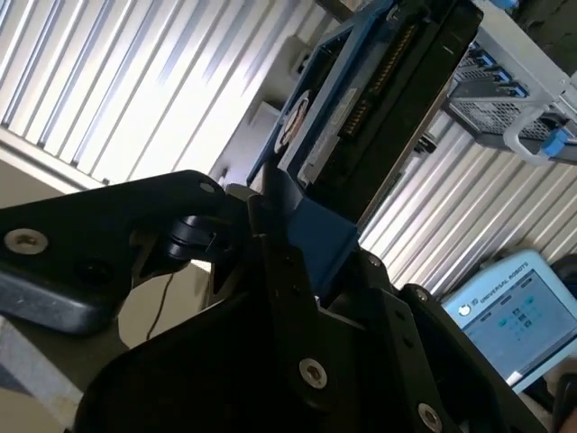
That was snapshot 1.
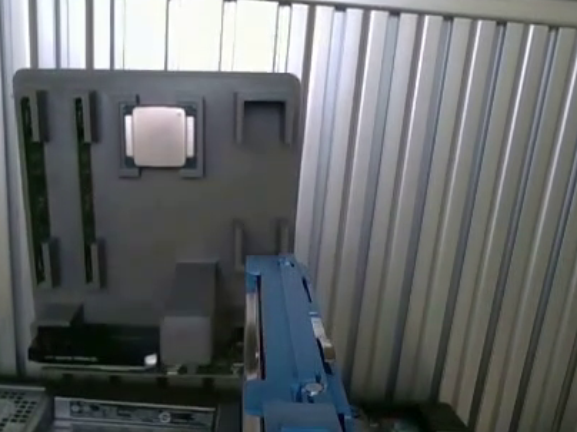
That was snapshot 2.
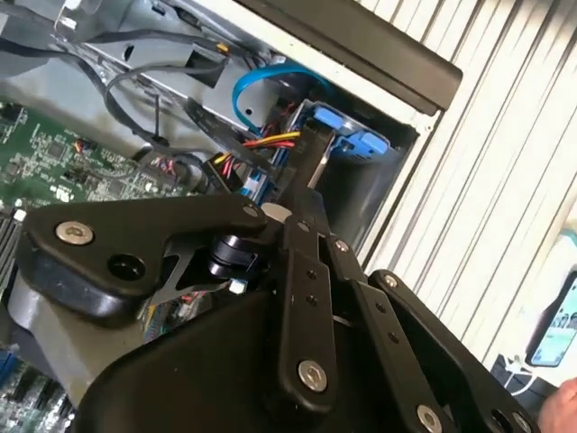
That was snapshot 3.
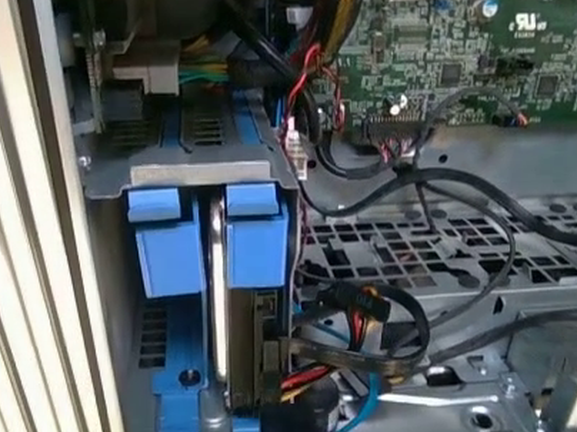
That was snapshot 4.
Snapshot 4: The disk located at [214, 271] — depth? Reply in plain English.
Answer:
Depth: 0.201 m.
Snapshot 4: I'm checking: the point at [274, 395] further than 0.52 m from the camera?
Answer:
no
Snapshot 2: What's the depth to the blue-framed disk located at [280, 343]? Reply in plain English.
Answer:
It's 0.174 m away.
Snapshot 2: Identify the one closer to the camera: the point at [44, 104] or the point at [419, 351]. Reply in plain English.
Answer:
The point at [44, 104], by the look of it.
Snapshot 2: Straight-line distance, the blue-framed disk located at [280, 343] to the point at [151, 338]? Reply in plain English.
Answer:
The distance is about 0.255 m.
